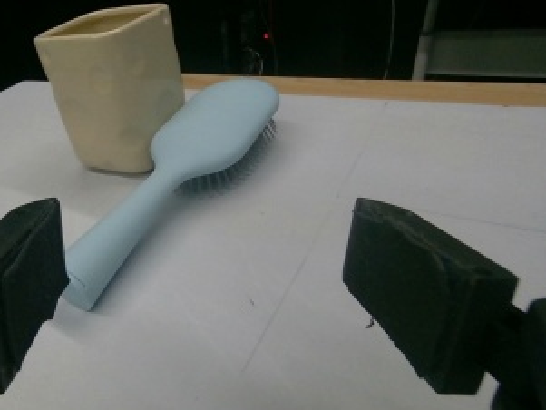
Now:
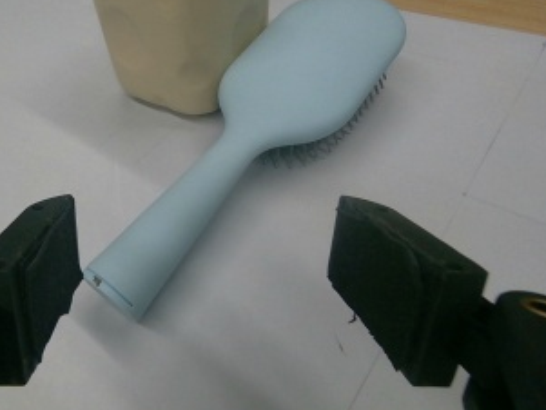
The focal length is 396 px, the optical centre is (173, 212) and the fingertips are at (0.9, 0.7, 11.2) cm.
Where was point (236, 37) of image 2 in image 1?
[160, 111]
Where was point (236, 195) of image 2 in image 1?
[169, 217]
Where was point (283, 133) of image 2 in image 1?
[199, 164]
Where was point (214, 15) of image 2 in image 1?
[140, 94]
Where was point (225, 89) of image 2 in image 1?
[154, 144]
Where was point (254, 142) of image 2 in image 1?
[176, 172]
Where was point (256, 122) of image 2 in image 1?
[177, 159]
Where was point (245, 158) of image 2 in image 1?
[170, 184]
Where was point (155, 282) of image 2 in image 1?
[106, 271]
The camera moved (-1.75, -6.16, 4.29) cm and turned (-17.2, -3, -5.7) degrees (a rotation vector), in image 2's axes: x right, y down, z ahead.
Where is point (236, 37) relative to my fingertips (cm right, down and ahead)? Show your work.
In image 1: (160, 111)
Lens distortion: small
Corrected for the turn = (160, 111) rotated by (17.2, 3, 5.7) degrees = (198, -30)
Shift in y = -30 − 37 = -67 px
Pixels from centre = -30 − 212 = -242 px
Depth = (focal length × move down − pixels from centre × move ahead) / shift = (396 × (-6.16) − (-242) × 4.29) / (-67) = (-2439.36 − (-1038.18)) / (-67) = -1401.18 / (-67) = 20.9 cm
Right of the camera = (x − centre x) × depth / focal length = (236 − 173) × 20.9 / 396 = 3.3 cm
Down from the camera = (y − centre y) × depth / focal length = (37 − 212) × 20.9 / 396 = -9.2 cm
From the fingertips = (right, down, depth) − fingertips = (3.3, -9.2, 20.9) − (0.9, 0.7, 11.2) = (2.4, -9.9, 9.7) cm
Between the fingers? no
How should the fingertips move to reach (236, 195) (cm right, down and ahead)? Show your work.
In image 1: (169, 217)
Lens distortion: small
Corrected for the turn = (169, 217) rotated by (17.2, 3, 5.7) degrees = (196, 96)
Shift in y = 96 − 195 = -99 px
Pixels from centre = 96 − 212 = -116 px
Depth = (focal length × move down − pixels from centre × move ahead) / shift = (396 × (-6.16) − (-116) × 4.29) / (-99) = (-2439.36 − (-497.64)) / (-99) = -1941.72 / (-99) = 19.6 cm
Right of the camera = (x − centre x) × depth / focal length = (236 − 173) × 19.6 / 396 = 3.1 cm
Down from the camera = (y − centre y) × depth / focal length = (195 − 212) × 19.6 / 396 = -0.8 cm
From the fingertips = (right, down, depth) − fingertips = (3.1, -0.8, 19.6) − (0.9, 0.7, 11.2) = (2.2, -1.5, 8.4) cm
Between the fingers? no
